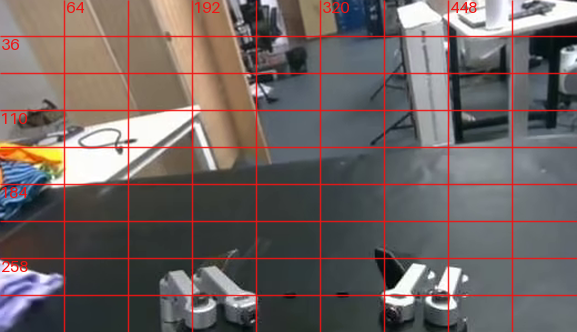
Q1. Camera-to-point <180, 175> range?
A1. It's roughly 0.79 meters from the lens.

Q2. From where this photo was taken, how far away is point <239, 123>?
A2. Close to 2.61 meters.

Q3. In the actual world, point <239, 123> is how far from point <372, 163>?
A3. Straight line: 2.09 meters.

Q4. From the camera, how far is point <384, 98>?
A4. I'd say 3.45 meters.

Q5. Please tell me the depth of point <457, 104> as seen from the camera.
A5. Point <457, 104> sits about 2.21 meters away.

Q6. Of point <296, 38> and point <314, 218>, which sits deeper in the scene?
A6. Point <296, 38> is deeper.

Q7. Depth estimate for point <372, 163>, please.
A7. 0.61 meters or so.

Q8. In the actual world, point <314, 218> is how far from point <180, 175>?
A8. Roughly 0.39 meters in a straight line.

